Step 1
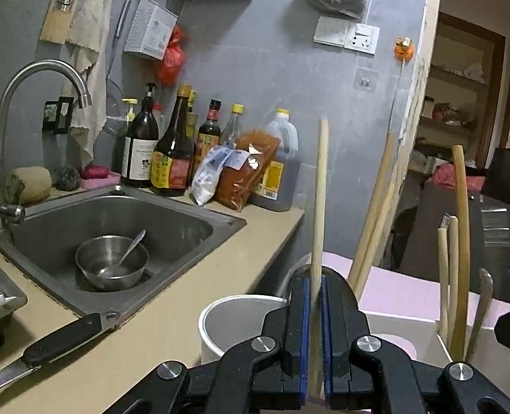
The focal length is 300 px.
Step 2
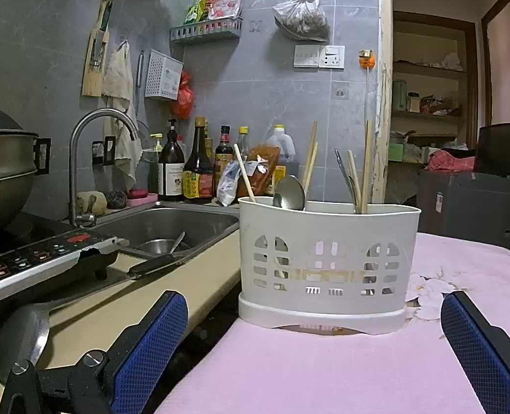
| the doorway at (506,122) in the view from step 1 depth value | 1.407m. |
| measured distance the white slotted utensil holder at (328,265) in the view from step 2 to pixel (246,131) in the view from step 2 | 0.821m. |
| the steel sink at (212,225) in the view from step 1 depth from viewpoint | 0.592m. |
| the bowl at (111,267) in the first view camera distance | 0.604m. |
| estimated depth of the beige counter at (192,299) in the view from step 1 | 0.337m. |
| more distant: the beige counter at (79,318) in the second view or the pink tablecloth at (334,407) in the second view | The beige counter. |
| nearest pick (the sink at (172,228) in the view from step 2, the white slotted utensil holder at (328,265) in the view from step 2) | The white slotted utensil holder. |
